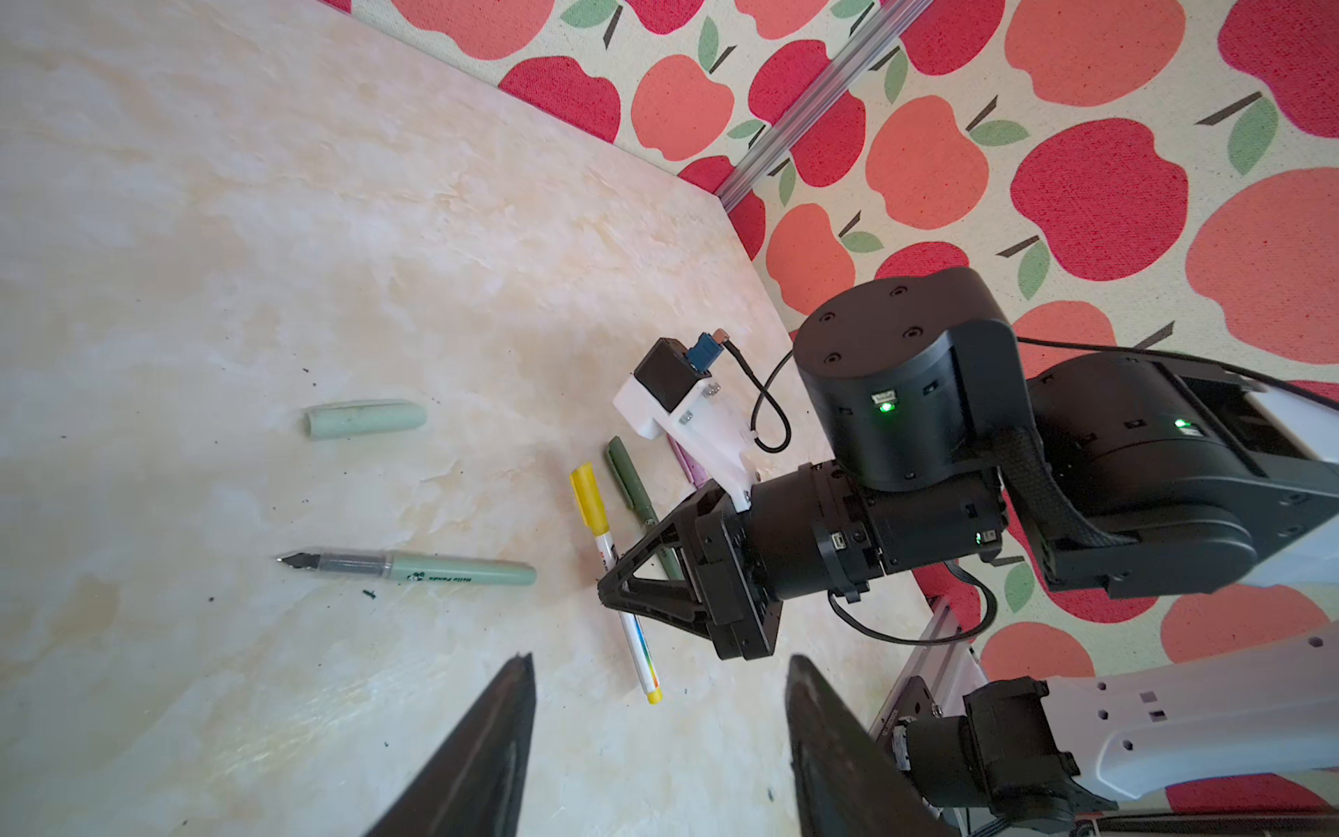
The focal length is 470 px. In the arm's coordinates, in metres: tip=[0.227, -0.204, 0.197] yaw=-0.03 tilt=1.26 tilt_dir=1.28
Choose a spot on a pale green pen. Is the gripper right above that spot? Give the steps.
Pale green pen: at (448, 570)
Spot straight below the gripper: (386, 764)
Error right in the image ~ 0.001 m
Error up in the image ~ 0.077 m
Image right, in the arm's axes = (cos(yaw), sin(yaw)) = (cos(-0.03), sin(-0.03)) = (1.000, -0.030)
Image up, in the arm's axes = (-sin(yaw), cos(yaw)) = (0.030, 1.000)
Move = error right * image right + error up * image up = 0.001 * (1.000, -0.030) + 0.077 * (0.030, 1.000) = (0.003, 0.077) m
New position = tip + move = (0.227, -0.204) + (0.003, 0.077) = (0.230, -0.127) m
Distance to move = sqrt(0.003**2 + 0.077**2) = 0.077 m
Lined up (within 0.02 m)? 0.077 >= 0.02, so no
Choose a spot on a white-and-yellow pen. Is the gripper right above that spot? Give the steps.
White-and-yellow pen: at (633, 642)
Spot straight below the gripper: (386, 764)
Error right in the image ~ 0.119 m
Error up in the image ~ 0.062 m
Image right, in the arm's axes = (cos(yaw), sin(yaw)) = (cos(-0.03), sin(-0.03)) = (1.000, -0.030)
Image up, in the arm's axes = (-sin(yaw), cos(yaw)) = (0.030, 1.000)
Move = error right * image right + error up * image up = 0.119 * (1.000, -0.030) + 0.062 * (0.030, 1.000) = (0.121, 0.058) m
New position = tip + move = (0.227, -0.204) + (0.121, 0.058) = (0.348, -0.146) m
Distance to move = sqrt(0.121**2 + 0.058**2) = 0.134 m
Lined up (within 0.02 m)? 0.134 >= 0.02, so no
